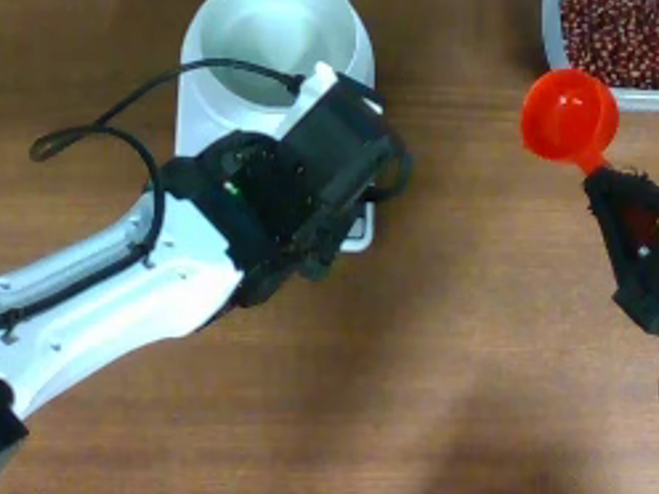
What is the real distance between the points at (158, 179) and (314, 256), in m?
0.189
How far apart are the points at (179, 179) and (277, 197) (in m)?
0.078
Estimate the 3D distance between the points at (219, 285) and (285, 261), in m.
0.063
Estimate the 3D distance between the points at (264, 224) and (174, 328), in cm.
7.6
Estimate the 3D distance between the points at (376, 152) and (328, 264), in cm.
14.1
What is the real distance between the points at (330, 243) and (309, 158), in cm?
14.3
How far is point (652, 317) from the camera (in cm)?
61.9
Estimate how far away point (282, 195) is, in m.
0.674
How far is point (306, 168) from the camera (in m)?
0.671
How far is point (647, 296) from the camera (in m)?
0.624
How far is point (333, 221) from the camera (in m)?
0.795
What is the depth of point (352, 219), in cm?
79.2
